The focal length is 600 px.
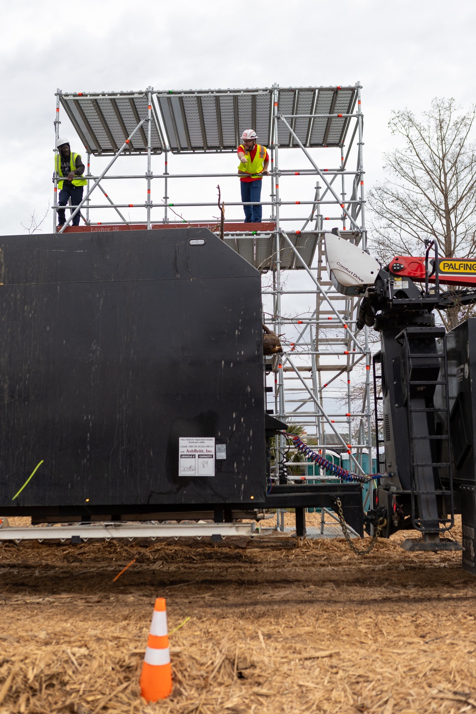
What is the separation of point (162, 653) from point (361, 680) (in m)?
1.08

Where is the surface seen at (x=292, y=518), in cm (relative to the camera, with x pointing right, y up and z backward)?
(111, -325, -1202)

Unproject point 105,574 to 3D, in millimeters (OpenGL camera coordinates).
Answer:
(-1486, -2436, -6695)

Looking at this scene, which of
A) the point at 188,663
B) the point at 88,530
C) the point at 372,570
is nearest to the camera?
the point at 188,663

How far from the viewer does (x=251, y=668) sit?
3338mm

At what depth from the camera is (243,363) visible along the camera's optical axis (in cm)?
508

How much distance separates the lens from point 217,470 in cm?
501

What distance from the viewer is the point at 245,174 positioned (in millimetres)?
10375

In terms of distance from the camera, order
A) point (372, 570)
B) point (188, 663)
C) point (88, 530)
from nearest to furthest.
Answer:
1. point (188, 663)
2. point (88, 530)
3. point (372, 570)

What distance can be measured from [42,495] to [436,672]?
132 inches

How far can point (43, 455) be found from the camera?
5.10 meters

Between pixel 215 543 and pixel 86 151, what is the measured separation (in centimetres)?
834

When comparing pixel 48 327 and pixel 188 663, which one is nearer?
pixel 188 663

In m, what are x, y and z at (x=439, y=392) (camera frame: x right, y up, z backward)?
(1.99, -0.35, -5.92)

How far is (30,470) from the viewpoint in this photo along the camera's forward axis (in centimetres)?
511

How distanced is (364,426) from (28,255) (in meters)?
7.10

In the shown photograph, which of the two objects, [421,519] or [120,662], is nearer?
[120,662]

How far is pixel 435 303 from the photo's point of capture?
5.77 meters

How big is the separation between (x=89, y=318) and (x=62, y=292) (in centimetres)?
35

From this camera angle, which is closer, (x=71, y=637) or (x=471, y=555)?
(x=71, y=637)

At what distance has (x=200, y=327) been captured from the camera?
16.9 ft

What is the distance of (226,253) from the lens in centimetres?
523

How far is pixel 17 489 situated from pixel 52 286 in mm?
1783
